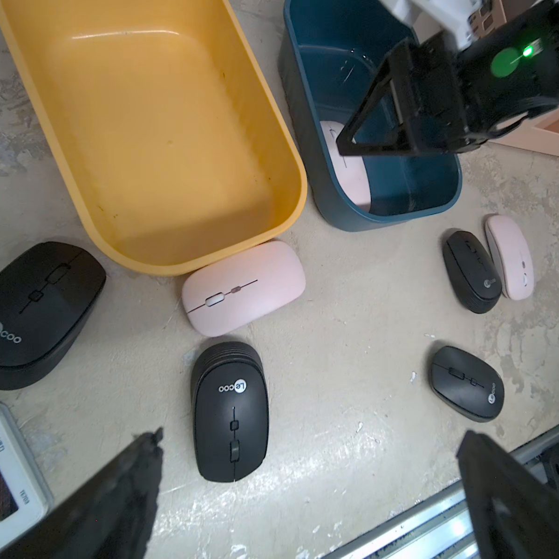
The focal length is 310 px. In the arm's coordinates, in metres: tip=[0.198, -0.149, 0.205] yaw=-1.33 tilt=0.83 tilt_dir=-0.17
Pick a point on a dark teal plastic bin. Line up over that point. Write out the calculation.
Dark teal plastic bin: pixel (339, 37)
Spot straight below the gripper: (235, 401)
Offset right in the picture ~ 0.097 m
Offset up in the picture ~ 0.379 m
Picture right, in the arm's axes = (cos(yaw), sin(yaw)) = (cos(-1.33), sin(-1.33)) = (0.238, -0.971)
Picture up, in the arm's axes = (-sin(yaw), cos(yaw)) = (0.971, 0.238)
Move = offset right * picture right + offset up * picture up = 0.097 * (0.238, -0.971) + 0.379 * (0.971, 0.238) = (0.391, -0.004) m
Target = tip + move = (0.198, -0.149) + (0.391, -0.004) = (0.589, -0.153) m
Length of the move = sqrt(0.391**2 + (-0.004)**2) = 0.391 m
Lined up before the move (within 0.02 m)? 0.391 >= 0.02, so no
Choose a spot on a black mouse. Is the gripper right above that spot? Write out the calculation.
Black mouse: pixel (23, 321)
Spot straight below the gripper: (235, 401)
Offset right in the picture ~ -0.137 m
Offset up in the picture ~ 0.050 m
Picture right, in the arm's axes = (cos(yaw), sin(yaw)) = (cos(-1.33), sin(-1.33)) = (0.238, -0.971)
Picture up, in the arm's axes = (-sin(yaw), cos(yaw)) = (0.971, 0.238)
Move = offset right * picture right + offset up * picture up = -0.137 * (0.238, -0.971) + 0.050 * (0.971, 0.238) = (0.016, 0.145) m
Target = tip + move = (0.198, -0.149) + (0.016, 0.145) = (0.214, -0.004) m
Length of the move = sqrt(0.016**2 + 0.145**2) = 0.146 m
Lined up (within 0.02 m)? 0.146 >= 0.02, so no
